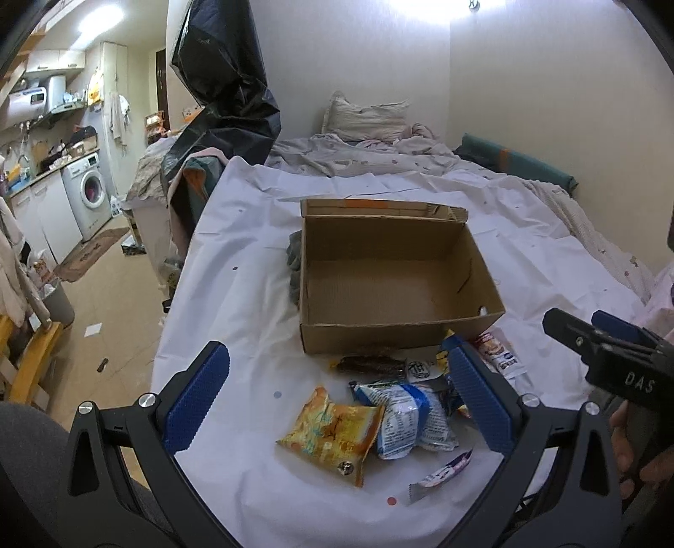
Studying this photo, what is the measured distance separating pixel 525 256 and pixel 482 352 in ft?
1.02

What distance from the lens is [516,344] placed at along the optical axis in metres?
0.34

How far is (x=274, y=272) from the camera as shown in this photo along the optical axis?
0.50 meters

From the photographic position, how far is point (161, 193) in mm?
698

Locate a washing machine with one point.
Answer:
[86,198]

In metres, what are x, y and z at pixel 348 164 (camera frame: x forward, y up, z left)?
(1.036, 0.445, -0.043)

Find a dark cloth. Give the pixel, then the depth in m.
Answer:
(294, 261), 0.502 m

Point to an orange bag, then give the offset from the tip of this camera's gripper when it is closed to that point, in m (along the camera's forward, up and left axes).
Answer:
(333, 430), offset (0.090, -0.123, 0.005)

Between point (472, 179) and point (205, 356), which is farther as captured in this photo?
point (472, 179)

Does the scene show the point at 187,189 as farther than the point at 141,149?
No

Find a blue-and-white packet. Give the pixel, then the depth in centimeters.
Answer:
(405, 417), 22.3 centimeters

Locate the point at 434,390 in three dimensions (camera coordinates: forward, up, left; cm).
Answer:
(27.8, -14.8, -11.7)

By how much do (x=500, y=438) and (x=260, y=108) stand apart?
112.6 centimetres

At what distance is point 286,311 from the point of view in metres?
0.42

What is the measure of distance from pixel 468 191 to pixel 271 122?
0.77 m

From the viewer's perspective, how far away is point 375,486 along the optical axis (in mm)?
201

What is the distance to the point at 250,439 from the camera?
0.796 feet

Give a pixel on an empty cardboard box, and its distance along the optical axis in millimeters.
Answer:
(392, 287), 445 millimeters

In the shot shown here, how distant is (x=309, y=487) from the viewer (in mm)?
200

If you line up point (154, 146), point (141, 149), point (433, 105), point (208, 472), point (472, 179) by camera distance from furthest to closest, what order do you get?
1. point (141, 149)
2. point (433, 105)
3. point (472, 179)
4. point (154, 146)
5. point (208, 472)

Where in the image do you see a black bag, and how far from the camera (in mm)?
(223, 89), 861 mm

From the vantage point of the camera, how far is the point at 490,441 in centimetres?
6.1

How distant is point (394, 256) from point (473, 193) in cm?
58.9
